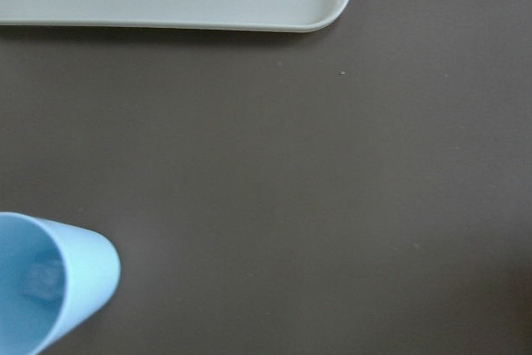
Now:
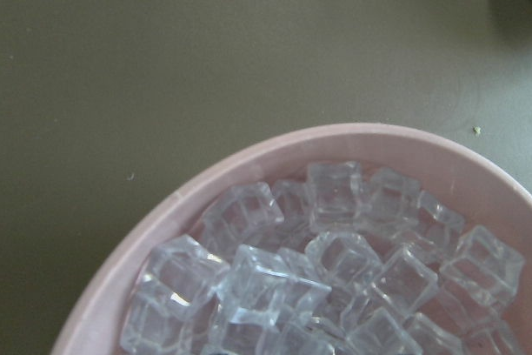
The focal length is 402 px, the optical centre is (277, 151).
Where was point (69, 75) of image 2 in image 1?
[491, 154]
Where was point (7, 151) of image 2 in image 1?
[468, 215]
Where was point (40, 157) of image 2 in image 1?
[489, 217]
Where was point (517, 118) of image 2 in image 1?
out of view
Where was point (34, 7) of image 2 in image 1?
[457, 112]
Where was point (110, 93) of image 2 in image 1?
[522, 162]
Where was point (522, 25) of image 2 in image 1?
out of view
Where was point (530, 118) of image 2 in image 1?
out of view
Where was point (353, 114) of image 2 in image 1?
out of view
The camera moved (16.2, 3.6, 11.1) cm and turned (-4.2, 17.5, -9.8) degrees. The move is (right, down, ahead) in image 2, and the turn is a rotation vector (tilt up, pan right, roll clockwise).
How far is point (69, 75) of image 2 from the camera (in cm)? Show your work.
Same point in image 1: (491, 154)
Lens distortion: small
Without the rotation = (491, 154) rotated by (4.2, -17.5, 9.8) degrees = (351, 148)
Shift in x = 351 − 69 = 282 px
Pixels from centre = 351 − 277 = 74 px
Depth = (focal length × move right − pixels from centre × move ahead) / shift = (402 × 16.2 − 74 × 11.1) / 282 = (6512.4 − 821.4) / 282 = 5691 / 282 = 20.2 cm
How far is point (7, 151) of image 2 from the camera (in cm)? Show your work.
Same point in image 1: (468, 215)
Lens distortion: small
Without the rotation = (468, 215) rotated by (4.2, -17.5, 9.8) degrees = (323, 200)
Shift in x = 323 − 7 = 316 px
Pixels from centre = 323 − 277 = 46 px
Depth = (focal length × move right − pixels from centre × move ahead) / shift = (402 × 16.2 − 46 × 11.1) / 316 = (6512.4 − 510.6) / 316 = 6001.8 / 316 = 19.0 cm
